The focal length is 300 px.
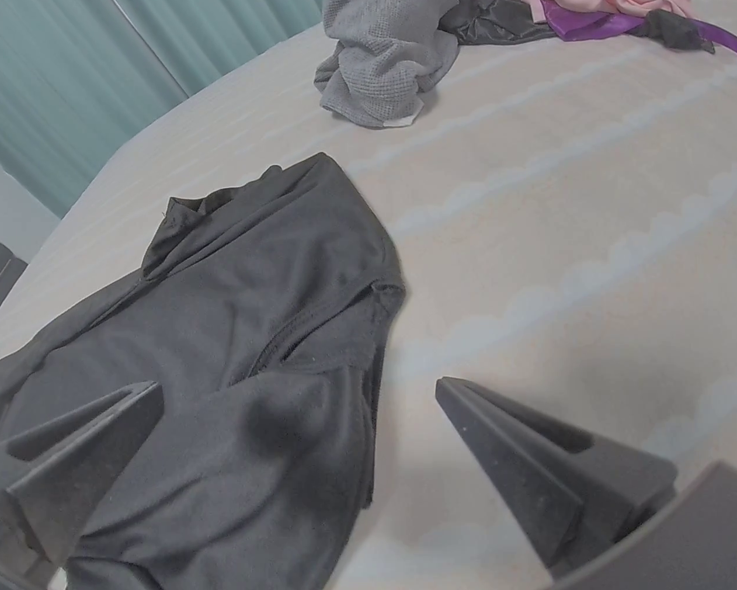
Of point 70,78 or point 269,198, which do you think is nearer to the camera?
point 269,198

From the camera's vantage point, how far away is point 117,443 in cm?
5.9

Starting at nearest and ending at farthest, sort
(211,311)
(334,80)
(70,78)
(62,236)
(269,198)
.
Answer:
(211,311)
(269,198)
(334,80)
(62,236)
(70,78)

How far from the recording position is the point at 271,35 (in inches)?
39.27

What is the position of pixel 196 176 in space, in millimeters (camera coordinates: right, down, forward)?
(-227, -156, 338)

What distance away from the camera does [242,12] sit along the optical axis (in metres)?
0.877

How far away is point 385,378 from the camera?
138 mm

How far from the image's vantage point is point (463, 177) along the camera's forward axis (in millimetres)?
182

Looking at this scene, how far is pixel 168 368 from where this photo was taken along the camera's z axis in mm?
175

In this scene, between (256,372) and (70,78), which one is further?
(70,78)

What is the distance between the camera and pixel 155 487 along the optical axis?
12.4 centimetres

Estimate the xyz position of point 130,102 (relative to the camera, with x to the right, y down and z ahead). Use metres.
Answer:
(-1.227, -0.996, 1.054)

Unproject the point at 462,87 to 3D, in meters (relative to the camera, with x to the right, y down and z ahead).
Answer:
(0.096, -0.181, 0.239)

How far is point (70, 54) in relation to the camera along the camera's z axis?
0.716 meters

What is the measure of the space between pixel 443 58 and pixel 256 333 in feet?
1.072

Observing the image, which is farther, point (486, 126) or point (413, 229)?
point (486, 126)

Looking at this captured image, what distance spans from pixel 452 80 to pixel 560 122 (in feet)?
0.415

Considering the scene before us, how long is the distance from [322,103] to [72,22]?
1739 mm

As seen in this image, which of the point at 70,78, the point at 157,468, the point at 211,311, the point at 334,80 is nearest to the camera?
the point at 157,468

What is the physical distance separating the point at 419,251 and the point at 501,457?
11.3 centimetres

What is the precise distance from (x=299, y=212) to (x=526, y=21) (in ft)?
1.110

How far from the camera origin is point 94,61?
80.3cm

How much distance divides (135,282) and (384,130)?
0.866 ft
